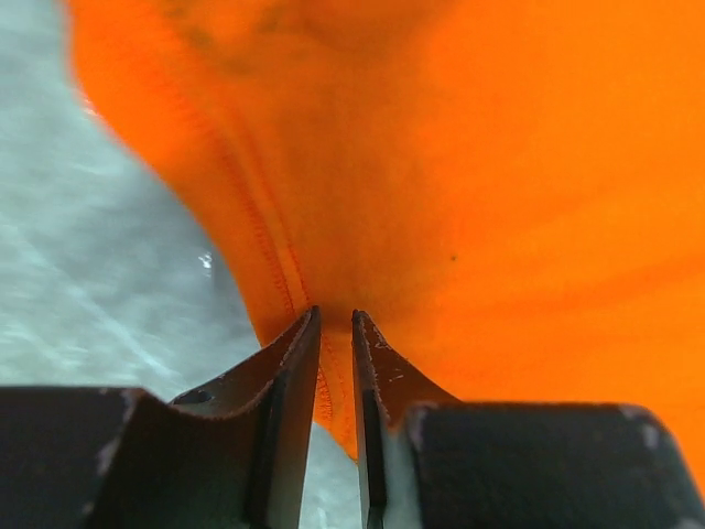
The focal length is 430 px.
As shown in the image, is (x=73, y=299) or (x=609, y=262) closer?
(x=73, y=299)

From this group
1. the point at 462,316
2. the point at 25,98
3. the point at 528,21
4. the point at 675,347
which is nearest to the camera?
the point at 25,98

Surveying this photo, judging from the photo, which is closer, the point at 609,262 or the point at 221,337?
the point at 221,337

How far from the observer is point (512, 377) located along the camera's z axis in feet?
0.637

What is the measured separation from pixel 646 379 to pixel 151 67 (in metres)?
0.243

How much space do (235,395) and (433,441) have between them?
51 millimetres

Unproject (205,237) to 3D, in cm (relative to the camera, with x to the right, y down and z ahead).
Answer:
(-4.5, -0.9, 13.4)

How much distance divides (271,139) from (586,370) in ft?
0.578

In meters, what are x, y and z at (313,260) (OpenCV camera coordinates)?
(-0.013, -0.002, 0.147)

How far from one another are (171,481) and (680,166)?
19.4cm

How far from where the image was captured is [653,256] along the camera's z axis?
17.9 cm

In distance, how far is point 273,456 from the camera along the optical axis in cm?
6.9

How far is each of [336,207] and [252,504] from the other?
3.70 inches

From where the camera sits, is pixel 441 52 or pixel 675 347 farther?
pixel 675 347

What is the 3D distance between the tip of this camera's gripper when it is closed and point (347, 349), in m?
0.022

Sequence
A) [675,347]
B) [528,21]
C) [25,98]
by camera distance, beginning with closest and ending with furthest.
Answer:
[25,98] < [528,21] < [675,347]

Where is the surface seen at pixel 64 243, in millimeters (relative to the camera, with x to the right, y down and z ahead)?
(-85, -7, 127)

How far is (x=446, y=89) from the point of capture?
0.134 m

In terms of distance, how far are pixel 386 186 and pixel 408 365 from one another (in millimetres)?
67

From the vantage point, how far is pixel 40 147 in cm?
11.4

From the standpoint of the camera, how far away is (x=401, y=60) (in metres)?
0.126

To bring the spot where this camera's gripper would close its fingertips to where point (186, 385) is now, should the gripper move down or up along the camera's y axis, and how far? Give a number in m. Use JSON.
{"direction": "down", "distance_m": 0.025}

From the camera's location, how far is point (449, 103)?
0.136 m

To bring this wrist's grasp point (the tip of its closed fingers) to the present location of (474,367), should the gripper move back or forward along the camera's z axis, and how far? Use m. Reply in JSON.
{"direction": "forward", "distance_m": 0.036}

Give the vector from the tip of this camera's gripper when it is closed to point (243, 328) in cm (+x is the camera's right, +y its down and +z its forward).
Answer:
(-3.1, 0.4, 0.1)

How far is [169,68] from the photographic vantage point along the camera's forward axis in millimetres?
112

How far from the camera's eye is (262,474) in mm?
63
